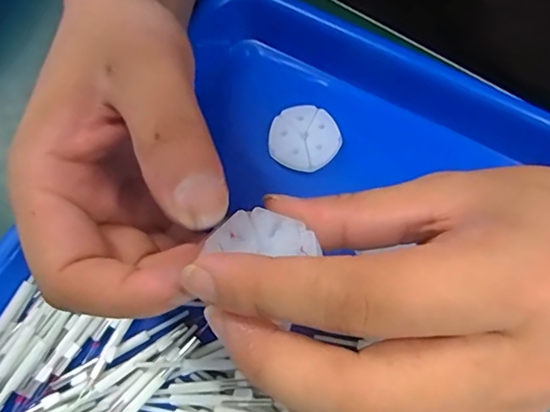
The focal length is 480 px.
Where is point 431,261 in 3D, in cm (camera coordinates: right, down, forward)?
(3.9, 1.4, 11.6)

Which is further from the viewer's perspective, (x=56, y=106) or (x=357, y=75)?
(x=357, y=75)

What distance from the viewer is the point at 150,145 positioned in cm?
14.7

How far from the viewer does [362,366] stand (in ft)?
0.387

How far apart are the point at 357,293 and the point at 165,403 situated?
0.144 metres

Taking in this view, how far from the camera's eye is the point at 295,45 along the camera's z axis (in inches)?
12.26

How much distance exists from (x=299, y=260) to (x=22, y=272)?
0.554 ft

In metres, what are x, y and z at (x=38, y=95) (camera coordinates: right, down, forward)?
(-0.080, -0.037, 0.178)

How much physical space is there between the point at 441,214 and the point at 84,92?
4.97 inches

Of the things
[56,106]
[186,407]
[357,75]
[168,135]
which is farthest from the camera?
[357,75]

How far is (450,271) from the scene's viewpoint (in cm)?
11.3

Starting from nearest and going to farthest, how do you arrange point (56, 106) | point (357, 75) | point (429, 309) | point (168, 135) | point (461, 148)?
point (429, 309) < point (168, 135) < point (56, 106) < point (461, 148) < point (357, 75)

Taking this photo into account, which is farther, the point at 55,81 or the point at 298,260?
the point at 55,81

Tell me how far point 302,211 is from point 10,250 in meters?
0.150

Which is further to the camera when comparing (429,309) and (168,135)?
(168,135)

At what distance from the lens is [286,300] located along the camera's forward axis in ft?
0.396

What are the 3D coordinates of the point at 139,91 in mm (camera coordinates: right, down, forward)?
(-40, -34, 154)

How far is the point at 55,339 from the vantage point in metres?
0.234

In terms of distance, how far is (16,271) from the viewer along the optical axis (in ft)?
0.775

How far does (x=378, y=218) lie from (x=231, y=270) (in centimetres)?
5.6

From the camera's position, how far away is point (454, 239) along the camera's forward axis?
12.4 cm

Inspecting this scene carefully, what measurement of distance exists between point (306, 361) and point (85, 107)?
0.373 ft

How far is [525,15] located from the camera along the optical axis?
0.285 m
